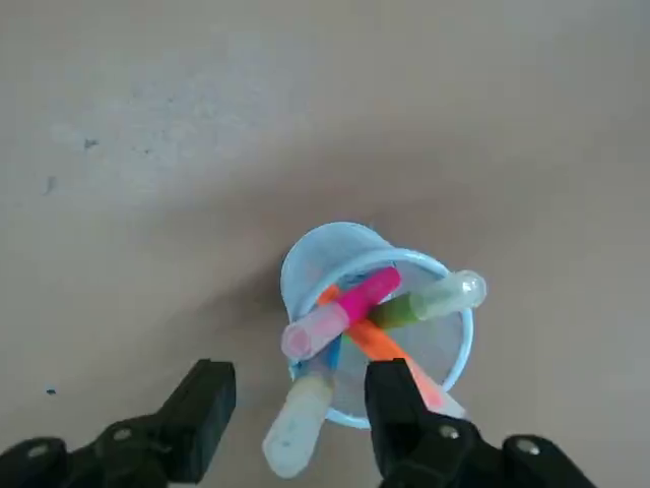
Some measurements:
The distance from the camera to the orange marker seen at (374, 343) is 20.3 cm.
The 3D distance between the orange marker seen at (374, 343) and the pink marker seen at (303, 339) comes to 6.3 cm.
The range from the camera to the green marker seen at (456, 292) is 16.6 cm.
